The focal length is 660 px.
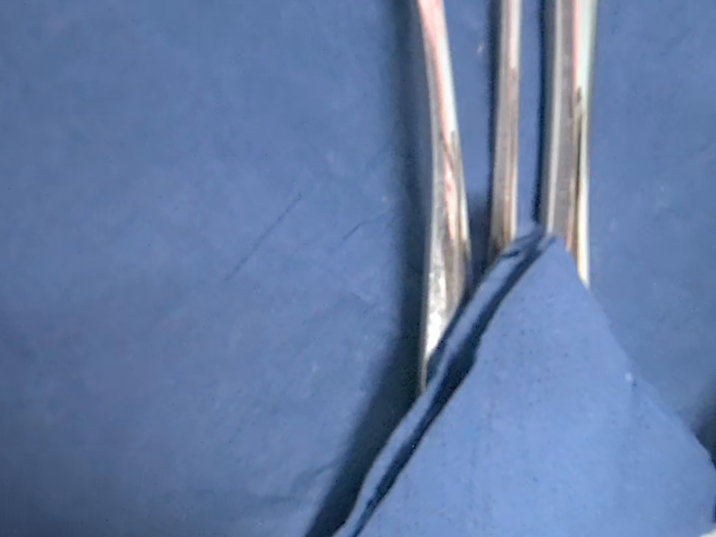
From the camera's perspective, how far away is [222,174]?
0.284 feet

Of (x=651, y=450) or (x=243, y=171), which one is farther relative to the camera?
(x=651, y=450)

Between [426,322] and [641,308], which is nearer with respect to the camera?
[426,322]

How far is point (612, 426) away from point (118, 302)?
0.330 ft

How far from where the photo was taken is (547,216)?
0.127m

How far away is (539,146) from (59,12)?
0.084m

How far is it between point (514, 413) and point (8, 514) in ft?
0.274

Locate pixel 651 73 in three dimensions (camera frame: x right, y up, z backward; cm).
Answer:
(5.7, 3.5, -14.3)

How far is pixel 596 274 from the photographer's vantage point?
0.134 m

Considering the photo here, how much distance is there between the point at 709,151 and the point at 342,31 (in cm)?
9.7

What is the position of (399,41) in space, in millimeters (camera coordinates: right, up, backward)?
(5, 32, -104)

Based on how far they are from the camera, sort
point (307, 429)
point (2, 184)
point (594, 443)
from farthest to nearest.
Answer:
1. point (594, 443)
2. point (307, 429)
3. point (2, 184)

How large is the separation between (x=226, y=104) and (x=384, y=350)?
0.138 feet

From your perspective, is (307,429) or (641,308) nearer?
(307,429)

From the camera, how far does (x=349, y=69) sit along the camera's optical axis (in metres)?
0.099

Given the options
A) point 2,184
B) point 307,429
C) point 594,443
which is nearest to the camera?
point 2,184

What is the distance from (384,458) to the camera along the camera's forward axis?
0.103 metres

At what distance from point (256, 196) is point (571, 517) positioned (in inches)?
3.41

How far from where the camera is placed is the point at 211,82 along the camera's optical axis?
0.085m

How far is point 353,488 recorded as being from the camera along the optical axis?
101 millimetres

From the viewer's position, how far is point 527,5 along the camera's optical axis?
12.3cm

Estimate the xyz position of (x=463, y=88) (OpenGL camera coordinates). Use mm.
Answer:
(16, 27, -114)

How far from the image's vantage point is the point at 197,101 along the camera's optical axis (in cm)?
8.4
